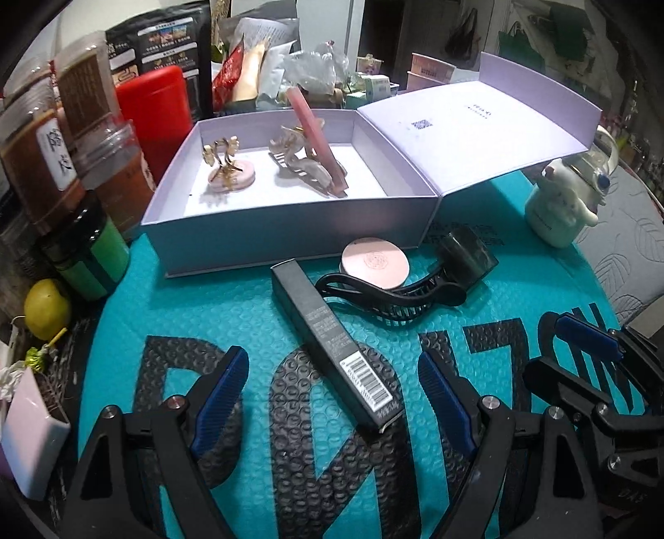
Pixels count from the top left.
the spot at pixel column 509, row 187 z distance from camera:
346mm
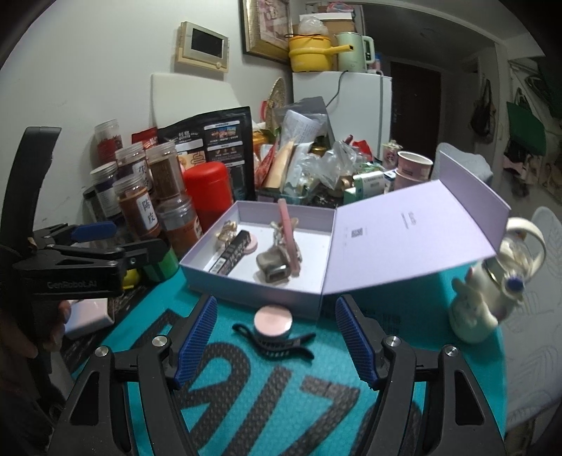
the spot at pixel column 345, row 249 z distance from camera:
298mm
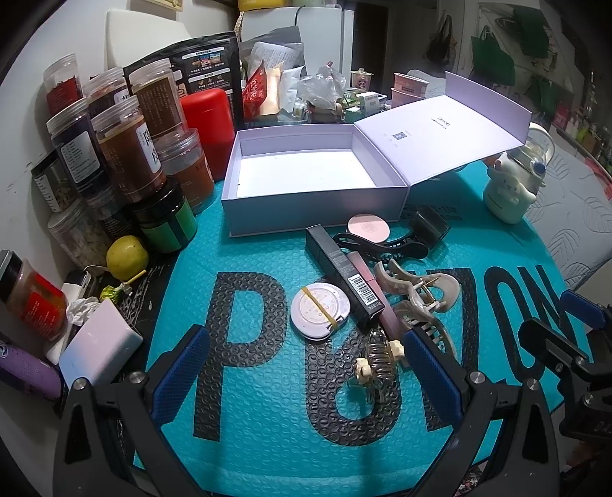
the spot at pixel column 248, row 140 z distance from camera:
388mm
